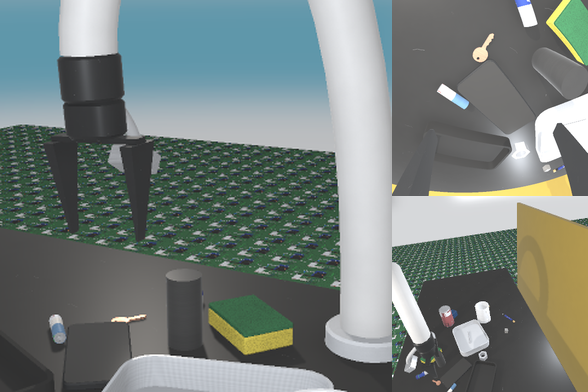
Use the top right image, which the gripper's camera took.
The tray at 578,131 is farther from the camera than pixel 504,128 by 0.056 m.
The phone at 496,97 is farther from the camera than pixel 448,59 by 0.031 m.
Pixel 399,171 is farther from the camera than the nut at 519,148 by 0.068 m.
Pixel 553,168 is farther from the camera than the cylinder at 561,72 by 0.297 m.
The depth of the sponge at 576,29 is 0.133 m.
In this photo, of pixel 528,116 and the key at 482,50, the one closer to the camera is the key at 482,50.
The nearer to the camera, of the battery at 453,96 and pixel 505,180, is the battery at 453,96.
